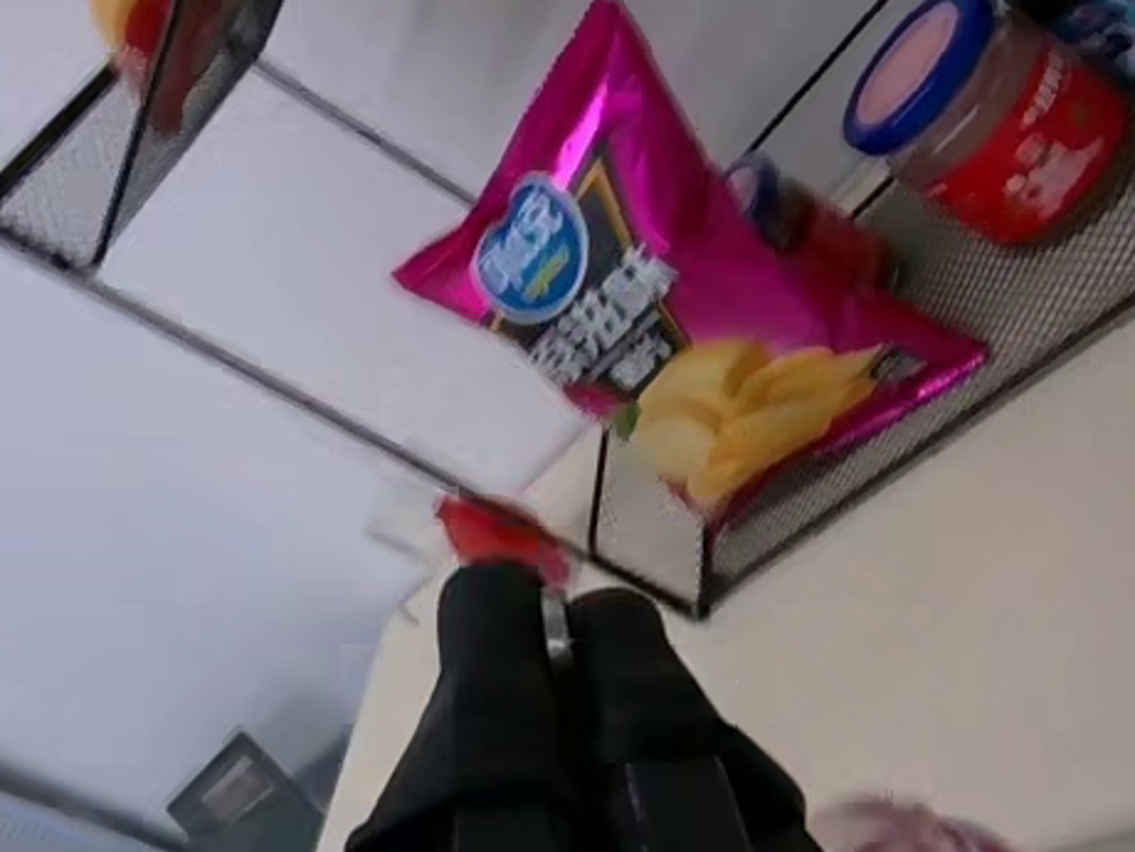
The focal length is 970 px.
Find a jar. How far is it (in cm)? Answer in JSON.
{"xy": [983, 114], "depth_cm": 31.9}
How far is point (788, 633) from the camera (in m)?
0.390
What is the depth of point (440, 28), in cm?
51.9
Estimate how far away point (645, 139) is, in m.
0.338
